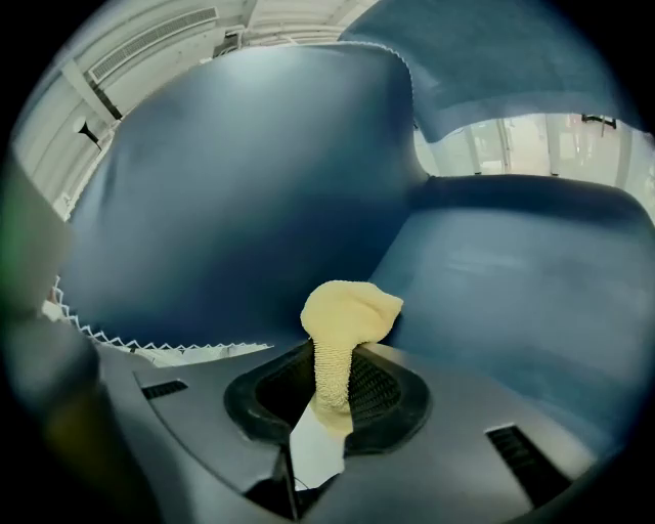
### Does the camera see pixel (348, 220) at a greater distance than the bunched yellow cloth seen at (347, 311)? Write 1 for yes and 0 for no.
1

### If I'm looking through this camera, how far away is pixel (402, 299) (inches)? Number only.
5.9

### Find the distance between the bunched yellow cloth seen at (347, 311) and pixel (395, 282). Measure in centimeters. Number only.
8.3

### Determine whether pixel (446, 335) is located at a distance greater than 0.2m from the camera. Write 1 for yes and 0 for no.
0

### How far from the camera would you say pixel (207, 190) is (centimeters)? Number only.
9.2

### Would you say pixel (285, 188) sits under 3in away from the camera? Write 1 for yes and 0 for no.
0

